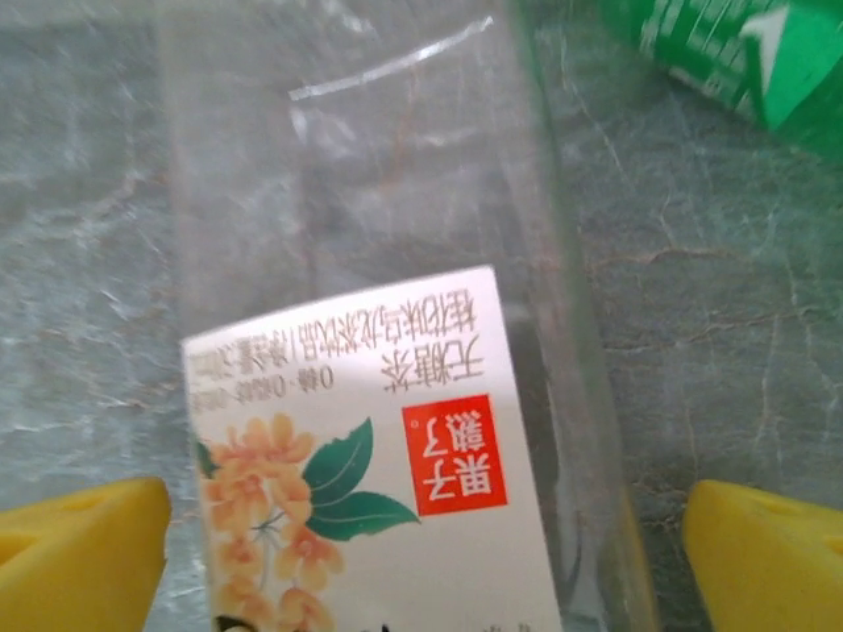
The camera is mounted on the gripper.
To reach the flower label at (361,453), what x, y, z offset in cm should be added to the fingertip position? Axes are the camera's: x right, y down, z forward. (-0.9, -1.6, -2.5)
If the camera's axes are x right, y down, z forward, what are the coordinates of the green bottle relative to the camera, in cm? (5.2, -3.9, 7.8)
